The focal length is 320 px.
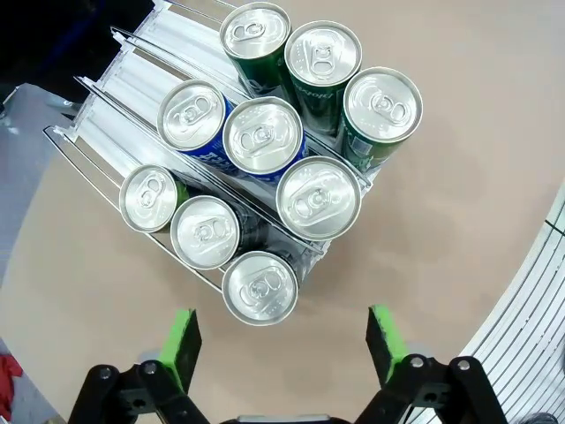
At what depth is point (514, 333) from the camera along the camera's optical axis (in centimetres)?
41.8

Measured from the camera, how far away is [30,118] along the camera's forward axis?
1.425 m

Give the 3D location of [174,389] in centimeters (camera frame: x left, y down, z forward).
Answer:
(3.6, 5.7, 8.8)

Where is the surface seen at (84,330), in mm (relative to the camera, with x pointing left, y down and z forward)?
(282, 165, 366)

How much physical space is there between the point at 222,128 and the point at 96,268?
0.291 m

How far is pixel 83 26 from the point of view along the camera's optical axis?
1.150 feet

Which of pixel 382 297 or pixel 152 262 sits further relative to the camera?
pixel 152 262

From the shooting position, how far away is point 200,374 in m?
0.344

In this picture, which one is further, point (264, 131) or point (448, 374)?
point (264, 131)

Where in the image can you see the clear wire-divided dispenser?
[133, 84]

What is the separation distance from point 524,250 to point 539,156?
11.9cm

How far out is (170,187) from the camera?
0.221 metres

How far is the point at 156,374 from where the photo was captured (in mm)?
94

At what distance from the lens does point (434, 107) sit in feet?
1.040

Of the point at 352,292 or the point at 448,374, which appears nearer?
the point at 448,374

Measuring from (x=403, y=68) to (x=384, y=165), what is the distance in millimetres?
120

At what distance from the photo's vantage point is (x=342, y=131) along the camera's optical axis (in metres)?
0.234

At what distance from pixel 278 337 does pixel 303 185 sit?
21.2 centimetres
